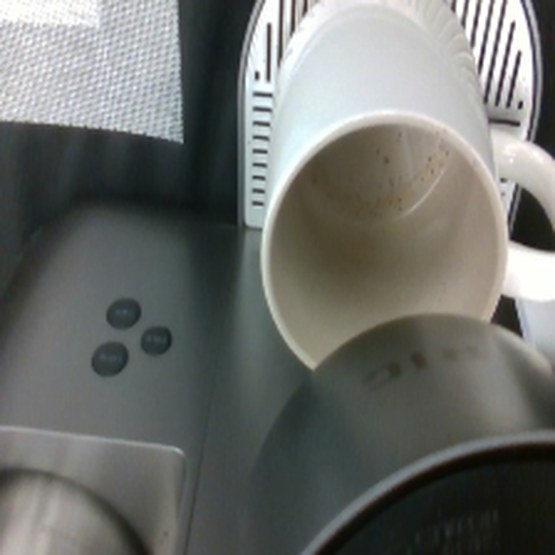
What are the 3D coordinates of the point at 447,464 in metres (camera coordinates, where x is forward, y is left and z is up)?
(0.120, -0.032, -0.024)

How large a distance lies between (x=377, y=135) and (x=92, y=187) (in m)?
0.174

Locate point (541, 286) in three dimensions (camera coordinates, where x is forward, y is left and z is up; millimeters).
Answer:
(245, -102, -2)

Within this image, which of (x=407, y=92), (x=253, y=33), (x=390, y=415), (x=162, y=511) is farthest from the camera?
(x=253, y=33)

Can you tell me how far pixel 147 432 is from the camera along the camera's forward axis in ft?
0.862

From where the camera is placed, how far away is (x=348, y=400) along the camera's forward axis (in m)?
0.139

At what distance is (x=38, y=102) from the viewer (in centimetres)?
35.1

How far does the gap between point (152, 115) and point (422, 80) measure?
0.171m

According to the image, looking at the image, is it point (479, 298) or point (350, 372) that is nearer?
point (350, 372)

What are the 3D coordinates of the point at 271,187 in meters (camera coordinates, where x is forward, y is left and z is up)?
(0.244, 0.006, 0.024)

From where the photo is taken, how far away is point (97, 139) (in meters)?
0.356

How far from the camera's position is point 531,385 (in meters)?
0.132

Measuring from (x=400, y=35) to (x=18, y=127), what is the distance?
22.8cm

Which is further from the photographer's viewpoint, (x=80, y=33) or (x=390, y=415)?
(x=80, y=33)

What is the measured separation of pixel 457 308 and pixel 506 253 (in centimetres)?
4.0

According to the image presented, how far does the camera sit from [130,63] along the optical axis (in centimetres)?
33.5

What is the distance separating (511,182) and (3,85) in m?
0.276

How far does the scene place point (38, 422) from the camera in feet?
0.864

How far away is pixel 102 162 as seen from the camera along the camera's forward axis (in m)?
0.361

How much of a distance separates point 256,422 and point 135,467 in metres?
0.054

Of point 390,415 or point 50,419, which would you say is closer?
point 390,415

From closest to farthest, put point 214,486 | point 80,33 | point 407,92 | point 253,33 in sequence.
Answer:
1. point 407,92
2. point 214,486
3. point 253,33
4. point 80,33

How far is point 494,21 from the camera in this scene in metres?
0.286
